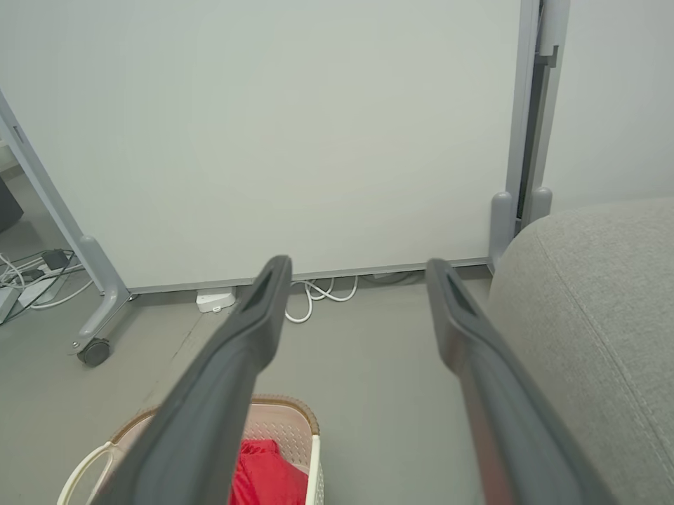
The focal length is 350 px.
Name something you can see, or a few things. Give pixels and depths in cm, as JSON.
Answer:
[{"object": "basket", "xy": [298, 414], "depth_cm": 45.7}]

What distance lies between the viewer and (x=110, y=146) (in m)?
0.699

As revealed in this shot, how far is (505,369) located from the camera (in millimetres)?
66

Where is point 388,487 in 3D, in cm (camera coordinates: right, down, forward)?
(7.5, 34.4, 48.9)

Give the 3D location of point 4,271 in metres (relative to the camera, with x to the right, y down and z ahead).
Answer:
(-1.202, 0.070, 1.269)

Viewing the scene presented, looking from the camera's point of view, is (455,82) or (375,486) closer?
(375,486)

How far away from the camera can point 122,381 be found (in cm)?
75.5

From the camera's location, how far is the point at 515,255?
0.403 metres

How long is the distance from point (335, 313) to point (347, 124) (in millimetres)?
423

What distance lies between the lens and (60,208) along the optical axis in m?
0.790

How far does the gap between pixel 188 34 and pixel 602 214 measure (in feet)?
2.196

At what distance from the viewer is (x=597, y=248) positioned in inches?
12.48

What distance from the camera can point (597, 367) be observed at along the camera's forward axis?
239 millimetres

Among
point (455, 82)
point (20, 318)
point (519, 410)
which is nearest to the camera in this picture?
point (519, 410)

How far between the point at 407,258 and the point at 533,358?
47.6cm

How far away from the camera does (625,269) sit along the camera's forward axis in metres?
0.281

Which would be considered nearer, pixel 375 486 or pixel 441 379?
pixel 375 486

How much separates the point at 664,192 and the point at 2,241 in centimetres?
245.9
